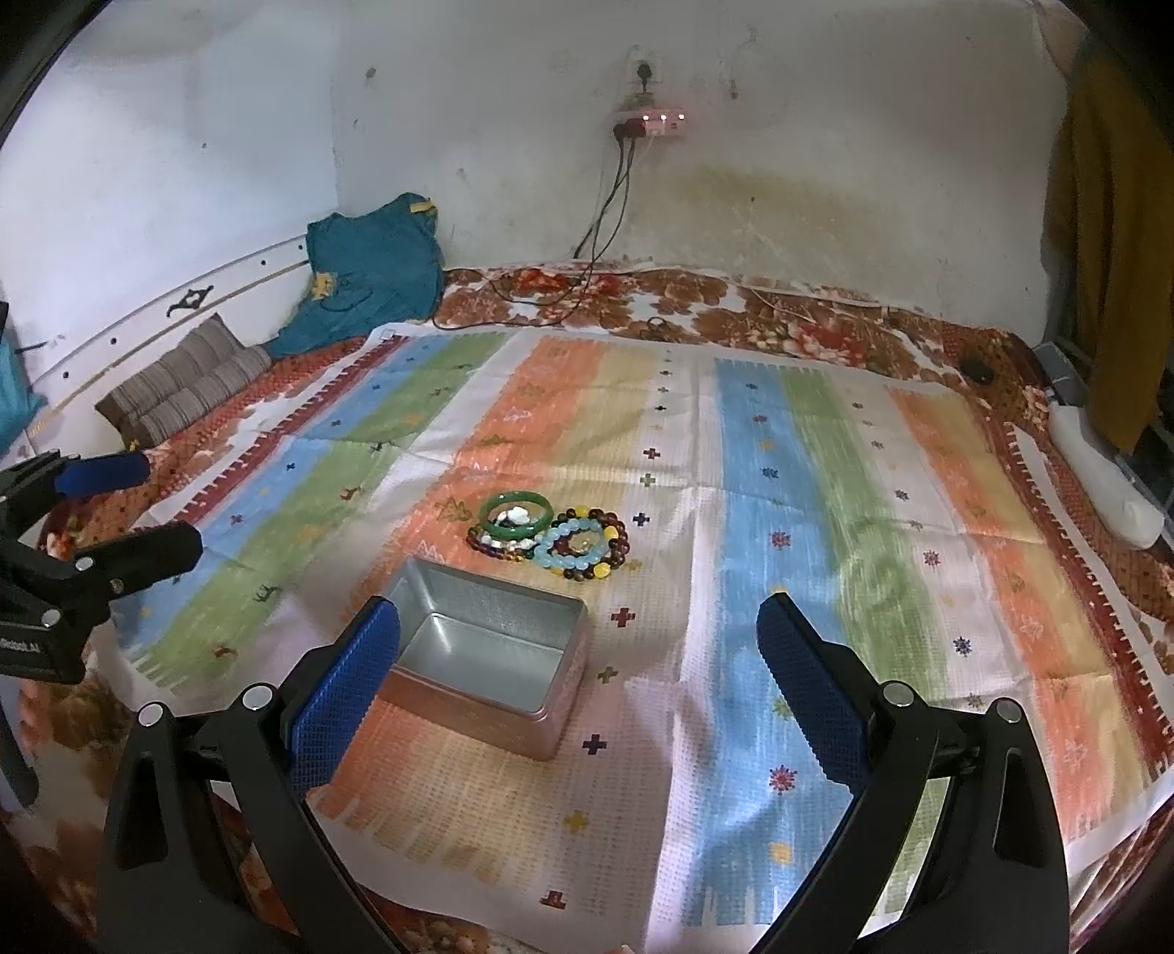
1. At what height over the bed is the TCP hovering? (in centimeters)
19.2 cm
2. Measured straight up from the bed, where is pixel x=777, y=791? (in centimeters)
0.0 cm
